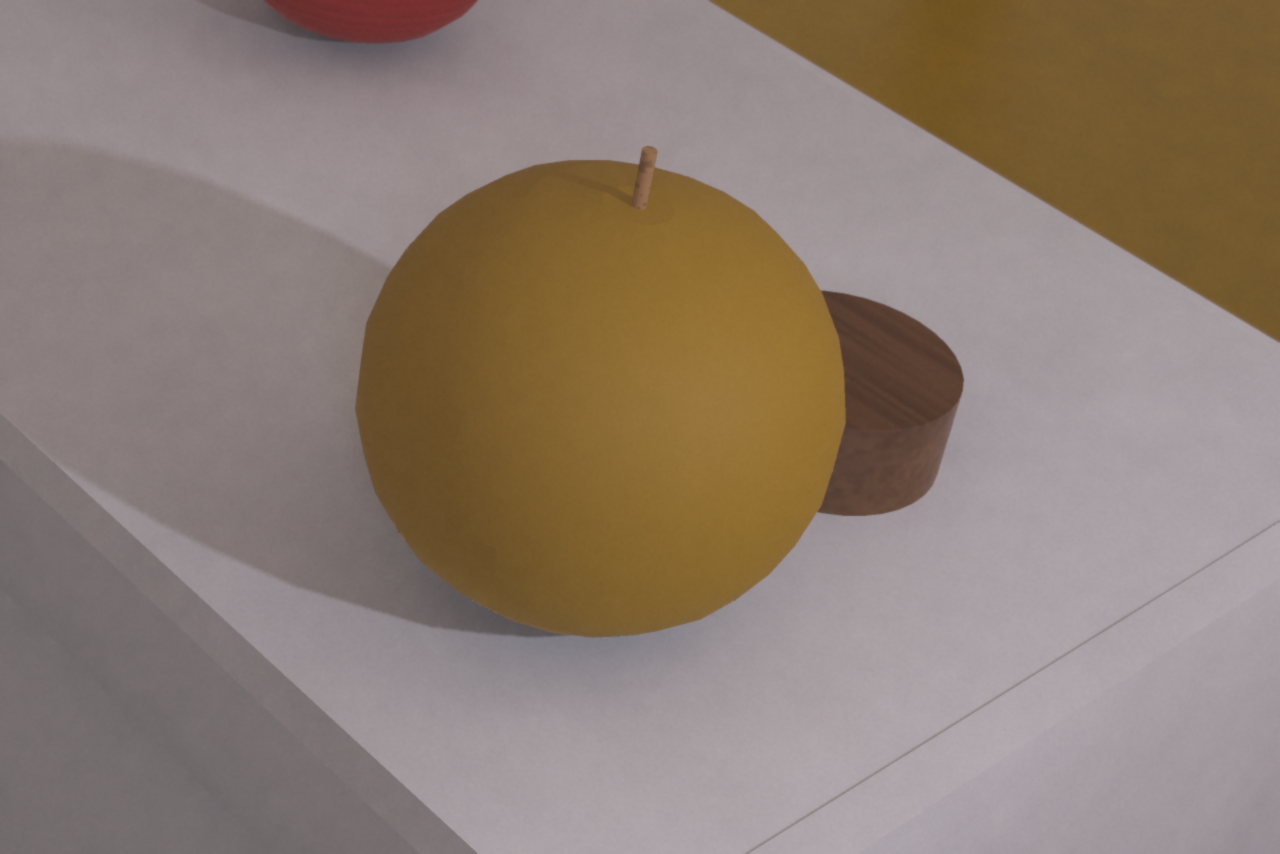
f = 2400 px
farther from viewpoint the spot at pixel <552, 757> vs the spot at pixel <112, 643> ... the spot at pixel <112, 643>
the spot at pixel <175, 719> depth ... 58.6 centimeters
nearer item, the spot at pixel <617, 548> vs the spot at pixel <1008, 169> ... the spot at pixel <617, 548>
the spot at pixel <205, 463> compared to the spot at pixel <619, 338>, nearer ... the spot at pixel <619, 338>
spatial distance the spot at pixel <552, 757> to the spot at pixel <619, 338> ... 7.1 centimeters
